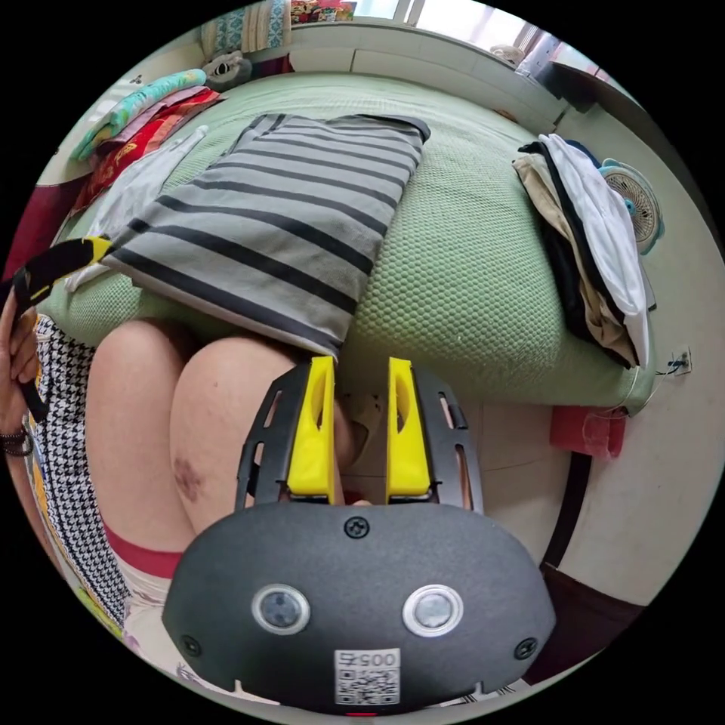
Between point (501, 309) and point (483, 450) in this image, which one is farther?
point (483, 450)

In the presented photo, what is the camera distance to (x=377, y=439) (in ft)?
2.329

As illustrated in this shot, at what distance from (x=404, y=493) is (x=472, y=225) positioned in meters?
0.324

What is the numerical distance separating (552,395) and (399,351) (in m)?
0.296

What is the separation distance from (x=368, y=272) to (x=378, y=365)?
0.339 feet

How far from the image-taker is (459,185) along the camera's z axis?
0.249m

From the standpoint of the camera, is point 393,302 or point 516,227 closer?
point 393,302

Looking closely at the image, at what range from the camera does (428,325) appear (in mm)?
218

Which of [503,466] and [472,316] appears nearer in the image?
[472,316]

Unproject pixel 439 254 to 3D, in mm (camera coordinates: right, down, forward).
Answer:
(87, -129, 219)

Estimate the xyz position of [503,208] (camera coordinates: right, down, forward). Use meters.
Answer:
(0.234, -0.264, 0.251)

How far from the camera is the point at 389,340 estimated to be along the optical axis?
22.1 cm

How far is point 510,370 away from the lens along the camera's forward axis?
9.59 inches

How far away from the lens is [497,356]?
0.233 meters

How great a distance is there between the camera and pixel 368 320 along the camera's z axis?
21.2 centimetres

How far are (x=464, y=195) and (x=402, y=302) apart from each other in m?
0.234

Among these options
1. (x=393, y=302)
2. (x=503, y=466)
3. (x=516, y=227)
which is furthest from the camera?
(x=503, y=466)

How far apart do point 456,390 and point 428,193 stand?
291 mm

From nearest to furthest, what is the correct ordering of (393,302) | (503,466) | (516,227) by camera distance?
(393,302)
(516,227)
(503,466)

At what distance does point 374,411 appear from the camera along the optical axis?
0.662m

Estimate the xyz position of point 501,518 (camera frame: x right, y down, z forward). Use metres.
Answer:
(0.638, 0.716, 0.707)

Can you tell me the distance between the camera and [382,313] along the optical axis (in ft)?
0.695

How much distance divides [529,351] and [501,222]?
0.206m
